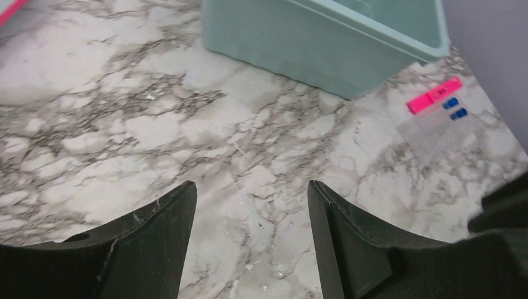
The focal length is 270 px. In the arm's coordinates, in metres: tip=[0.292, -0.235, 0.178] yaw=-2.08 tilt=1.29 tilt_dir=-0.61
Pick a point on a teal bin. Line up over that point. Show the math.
Teal bin: at (338, 43)
Where the gripper would land: (206, 226)
Gap right in the image ≈ 0.112 m
Gap up in the image ≈ 0.189 m
Image right, in the arm's axes = (cos(yaw), sin(yaw)) = (cos(-2.08), sin(-2.08)) = (-0.487, -0.873)
Image up, in the arm's axes = (-sin(yaw), cos(yaw)) = (0.873, -0.487)
Move = gap right · image right + gap up · image up = 0.112 · (-0.487, -0.873) + 0.189 · (0.873, -0.487) = (0.110, -0.190) m
New position = tip + move = (0.292, -0.235) + (0.110, -0.190) = (0.402, -0.425) m
Length of the move = √(0.110² + (-0.190)²) = 0.220 m
Lined up before the move (within 0.02 m)? 0.220 ≥ 0.02, so no
